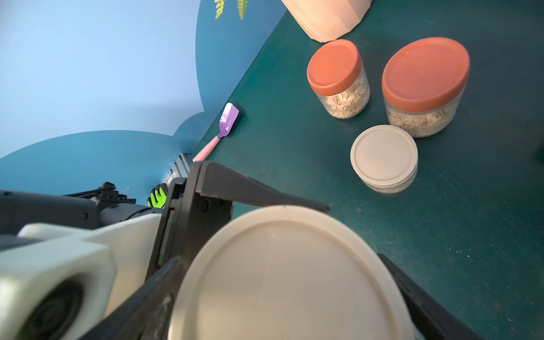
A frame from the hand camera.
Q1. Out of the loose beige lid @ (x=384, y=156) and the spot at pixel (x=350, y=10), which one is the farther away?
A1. The spot at pixel (x=350, y=10)

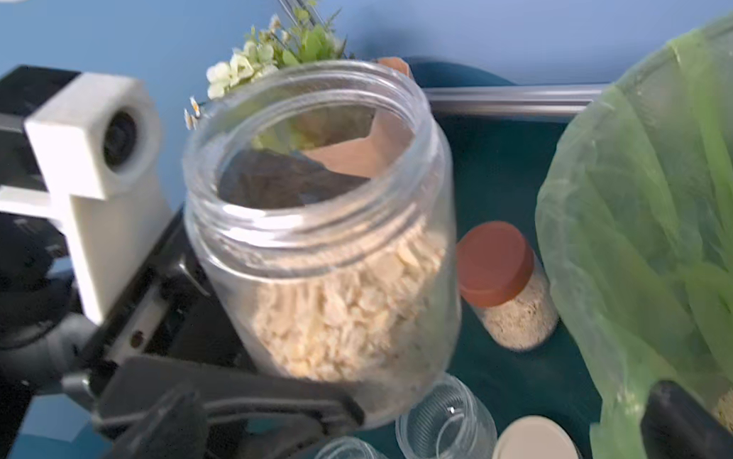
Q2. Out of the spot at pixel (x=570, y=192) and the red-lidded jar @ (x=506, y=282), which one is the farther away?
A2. The red-lidded jar @ (x=506, y=282)

